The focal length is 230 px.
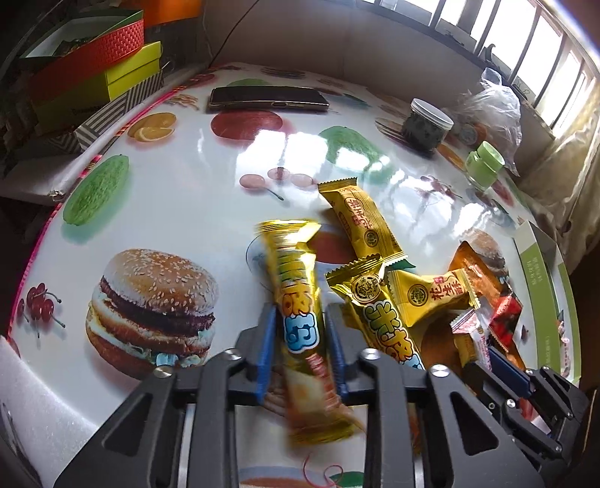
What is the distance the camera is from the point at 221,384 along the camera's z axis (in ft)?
0.203

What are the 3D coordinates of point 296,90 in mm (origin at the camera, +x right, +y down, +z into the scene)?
(-3, -239, 281)

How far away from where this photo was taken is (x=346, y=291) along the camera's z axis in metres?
0.127

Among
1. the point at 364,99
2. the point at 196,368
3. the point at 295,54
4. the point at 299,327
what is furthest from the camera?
the point at 295,54

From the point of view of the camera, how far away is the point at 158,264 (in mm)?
129

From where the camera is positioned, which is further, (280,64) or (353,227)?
(280,64)

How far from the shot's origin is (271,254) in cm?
12.8

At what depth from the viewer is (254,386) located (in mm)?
67

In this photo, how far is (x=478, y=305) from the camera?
0.443 ft

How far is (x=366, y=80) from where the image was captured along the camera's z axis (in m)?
0.408

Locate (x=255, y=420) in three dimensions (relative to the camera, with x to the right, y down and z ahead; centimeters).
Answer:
(-2.2, 8.8, 9.6)

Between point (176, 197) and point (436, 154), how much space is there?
34.6cm

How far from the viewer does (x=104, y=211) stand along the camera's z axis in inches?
5.50

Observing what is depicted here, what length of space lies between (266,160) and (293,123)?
8.4 cm

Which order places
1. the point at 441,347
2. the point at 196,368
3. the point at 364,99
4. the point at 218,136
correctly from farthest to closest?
1. the point at 364,99
2. the point at 218,136
3. the point at 441,347
4. the point at 196,368

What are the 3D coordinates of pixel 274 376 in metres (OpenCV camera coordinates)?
(-0.013, 0.067, 0.111)

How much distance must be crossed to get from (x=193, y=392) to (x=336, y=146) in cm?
24.3

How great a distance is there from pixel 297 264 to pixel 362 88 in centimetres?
46.5

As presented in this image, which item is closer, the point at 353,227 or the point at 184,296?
the point at 184,296

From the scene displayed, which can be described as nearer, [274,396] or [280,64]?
[274,396]

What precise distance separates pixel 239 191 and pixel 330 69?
0.448m

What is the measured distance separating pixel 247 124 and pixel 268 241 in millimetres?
168

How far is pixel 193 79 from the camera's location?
30.1 centimetres
